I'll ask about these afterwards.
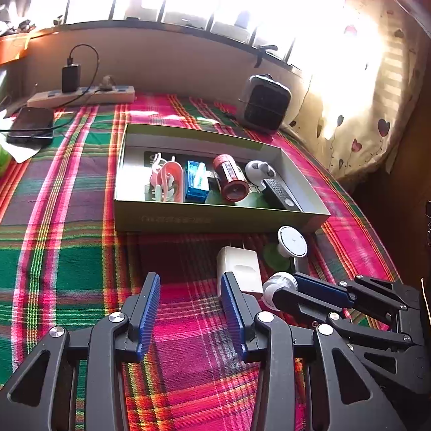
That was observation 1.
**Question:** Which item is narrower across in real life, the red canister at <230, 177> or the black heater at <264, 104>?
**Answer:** red canister

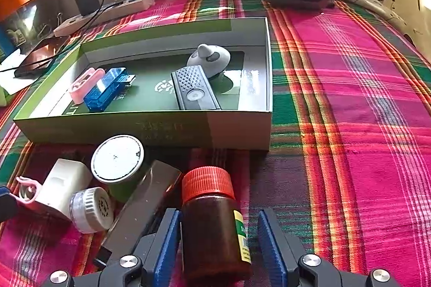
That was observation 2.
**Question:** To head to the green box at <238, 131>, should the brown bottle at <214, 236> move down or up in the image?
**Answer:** up

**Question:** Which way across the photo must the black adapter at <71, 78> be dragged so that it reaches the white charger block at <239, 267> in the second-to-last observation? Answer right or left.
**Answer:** right

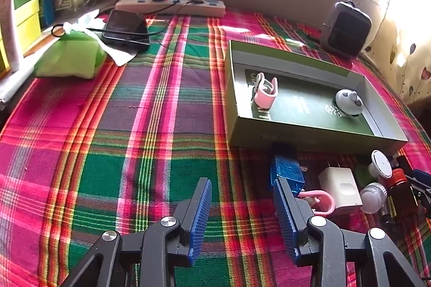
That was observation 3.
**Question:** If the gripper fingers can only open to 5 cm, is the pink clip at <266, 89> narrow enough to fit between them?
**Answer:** yes

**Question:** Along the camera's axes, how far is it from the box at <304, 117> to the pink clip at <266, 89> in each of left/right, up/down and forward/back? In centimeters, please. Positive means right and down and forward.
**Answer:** [-4.6, -3.0, -1.2]

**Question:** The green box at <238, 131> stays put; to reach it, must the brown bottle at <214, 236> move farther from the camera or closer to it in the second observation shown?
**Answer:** farther

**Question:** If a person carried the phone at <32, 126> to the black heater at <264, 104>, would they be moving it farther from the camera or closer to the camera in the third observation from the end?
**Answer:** farther

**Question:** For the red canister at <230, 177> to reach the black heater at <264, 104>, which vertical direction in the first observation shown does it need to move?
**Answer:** up

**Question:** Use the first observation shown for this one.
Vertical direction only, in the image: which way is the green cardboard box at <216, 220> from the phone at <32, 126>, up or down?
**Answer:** down

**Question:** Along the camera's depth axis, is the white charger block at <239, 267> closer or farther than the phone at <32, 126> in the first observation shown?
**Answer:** closer

